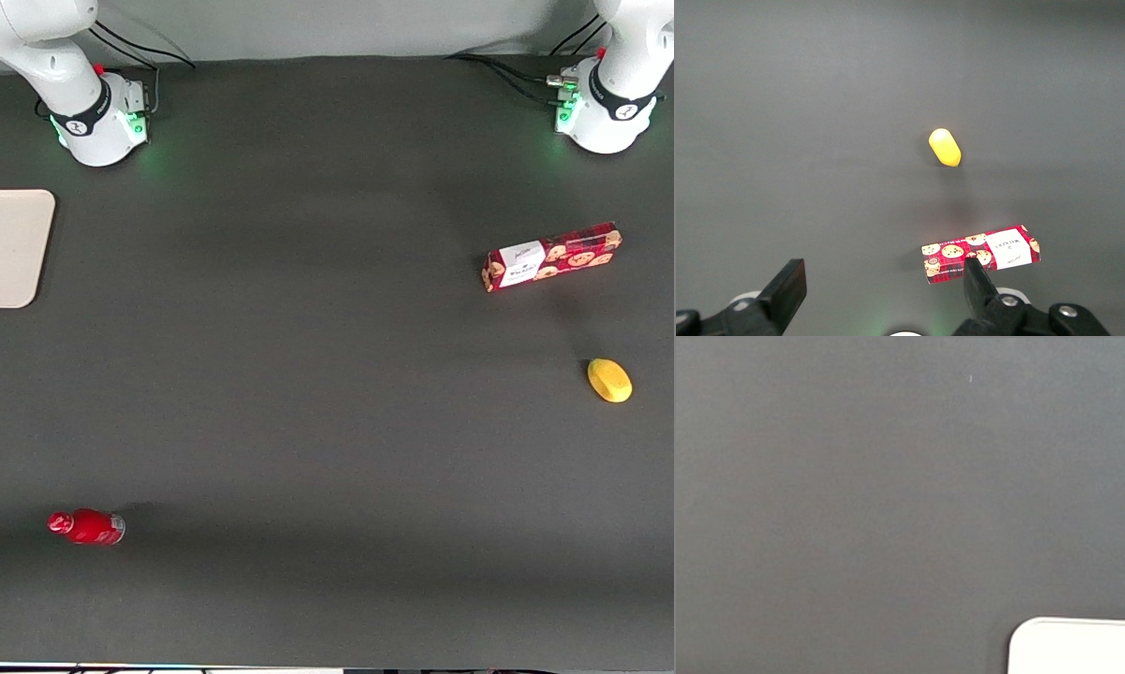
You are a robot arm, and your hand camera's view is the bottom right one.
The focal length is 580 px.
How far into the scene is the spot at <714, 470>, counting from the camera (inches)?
23.3 in.
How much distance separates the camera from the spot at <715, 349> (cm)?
About 58.6 cm.
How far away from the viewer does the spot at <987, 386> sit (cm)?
Around 60.9 cm.
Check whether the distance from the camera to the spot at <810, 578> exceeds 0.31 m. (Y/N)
Y.
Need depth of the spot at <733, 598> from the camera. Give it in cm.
60.1 cm, roughly.
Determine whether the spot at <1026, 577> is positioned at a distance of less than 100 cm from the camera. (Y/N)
Y.
